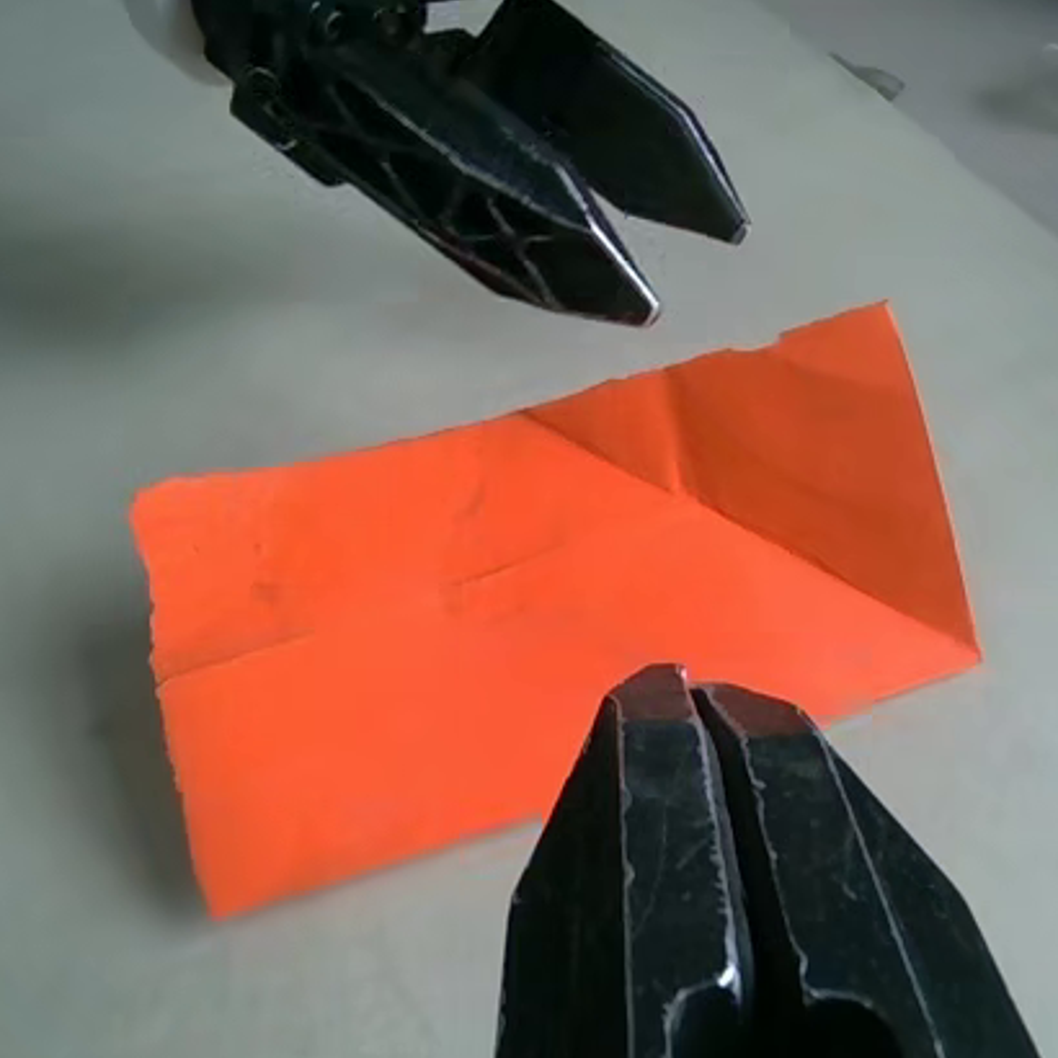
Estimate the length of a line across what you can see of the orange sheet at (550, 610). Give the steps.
Real size: about 14.8 cm
Opposite edges: (164, 706), (945, 513)
Size in the image = sqrt((945 - 164)^2 + (706 - 513)^2) = 804 px
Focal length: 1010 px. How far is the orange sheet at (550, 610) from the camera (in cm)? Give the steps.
Distance = focal length * real size / size in the image = 1010 * 14.8 / 804 = 18.6 cm
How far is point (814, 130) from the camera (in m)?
0.335
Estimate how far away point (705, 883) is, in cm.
6.4
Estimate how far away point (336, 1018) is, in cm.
14.9
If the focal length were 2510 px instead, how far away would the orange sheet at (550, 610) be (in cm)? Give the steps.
Distance = focal length * real size / size in the image = 2510 * 14.8 / 804 = 46.2 cm
